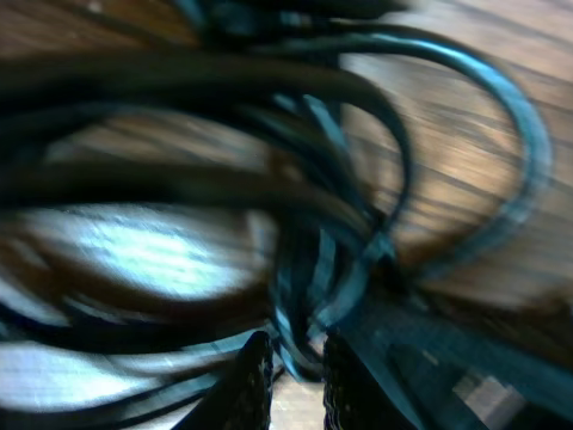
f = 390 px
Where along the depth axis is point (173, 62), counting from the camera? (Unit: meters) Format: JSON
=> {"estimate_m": 0.075}
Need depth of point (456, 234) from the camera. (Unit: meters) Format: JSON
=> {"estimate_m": 0.117}
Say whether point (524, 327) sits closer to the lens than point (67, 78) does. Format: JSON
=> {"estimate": false}
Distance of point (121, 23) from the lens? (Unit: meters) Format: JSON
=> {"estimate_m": 0.071}
